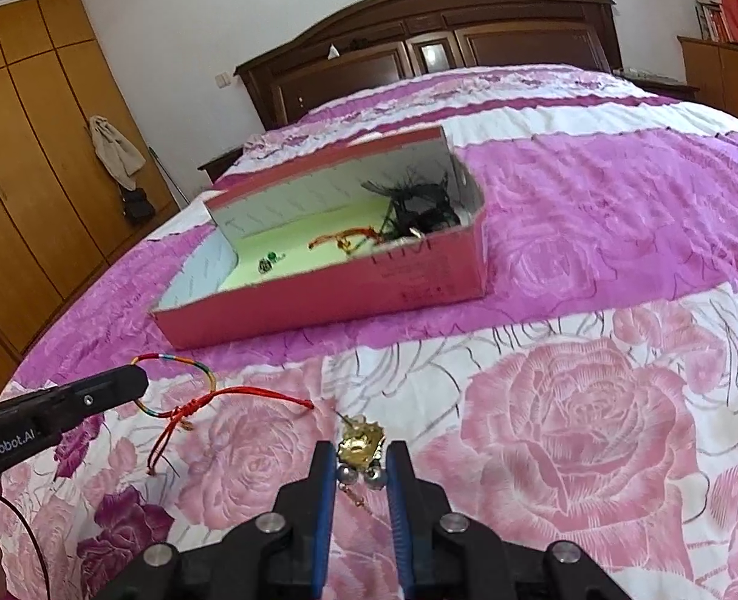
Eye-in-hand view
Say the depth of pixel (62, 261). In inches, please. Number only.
58.3
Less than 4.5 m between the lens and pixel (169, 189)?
yes
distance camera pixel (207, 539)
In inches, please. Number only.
5.7
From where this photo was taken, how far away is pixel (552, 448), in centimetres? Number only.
13.3
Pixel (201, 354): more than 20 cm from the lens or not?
yes
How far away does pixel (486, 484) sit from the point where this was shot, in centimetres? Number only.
13.3
